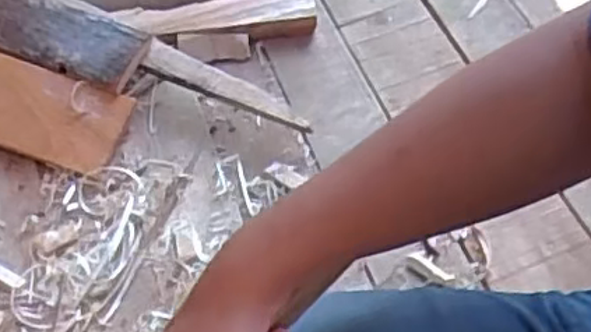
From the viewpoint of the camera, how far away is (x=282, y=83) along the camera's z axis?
888 millimetres

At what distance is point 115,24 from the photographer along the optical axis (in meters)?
0.89

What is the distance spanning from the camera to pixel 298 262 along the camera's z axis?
1.368 ft

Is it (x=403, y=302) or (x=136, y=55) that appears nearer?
(x=403, y=302)

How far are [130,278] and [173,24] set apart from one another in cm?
30.9

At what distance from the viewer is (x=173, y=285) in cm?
74.0

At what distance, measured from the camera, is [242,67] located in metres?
0.90

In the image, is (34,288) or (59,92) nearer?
(34,288)

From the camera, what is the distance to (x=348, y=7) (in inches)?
37.49

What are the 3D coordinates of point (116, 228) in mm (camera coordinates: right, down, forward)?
(-167, 57, 776)

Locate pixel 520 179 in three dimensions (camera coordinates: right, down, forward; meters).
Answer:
(0.110, 0.006, 0.398)

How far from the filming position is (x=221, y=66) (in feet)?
2.92

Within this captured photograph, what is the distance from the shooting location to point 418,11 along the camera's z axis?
937 millimetres

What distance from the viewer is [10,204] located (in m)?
0.83

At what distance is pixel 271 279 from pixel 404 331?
4.98 inches

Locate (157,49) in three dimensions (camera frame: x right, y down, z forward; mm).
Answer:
(-148, -126, 879)

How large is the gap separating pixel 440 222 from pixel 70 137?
0.53 metres

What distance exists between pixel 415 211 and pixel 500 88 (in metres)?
0.07

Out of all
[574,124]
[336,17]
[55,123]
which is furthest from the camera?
[336,17]

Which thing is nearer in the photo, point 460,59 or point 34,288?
point 34,288

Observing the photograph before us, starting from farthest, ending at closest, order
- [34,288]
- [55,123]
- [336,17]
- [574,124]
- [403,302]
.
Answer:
1. [336,17]
2. [55,123]
3. [34,288]
4. [403,302]
5. [574,124]

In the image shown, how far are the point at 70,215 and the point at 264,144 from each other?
0.20 metres

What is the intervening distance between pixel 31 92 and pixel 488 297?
55.3 cm
